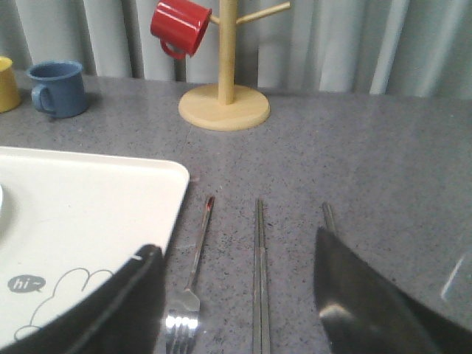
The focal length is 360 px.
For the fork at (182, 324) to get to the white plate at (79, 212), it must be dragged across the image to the left.
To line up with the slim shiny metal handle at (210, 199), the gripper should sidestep left.
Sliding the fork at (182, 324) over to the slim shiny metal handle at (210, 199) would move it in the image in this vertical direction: up.
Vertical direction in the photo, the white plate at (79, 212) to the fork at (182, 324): down.
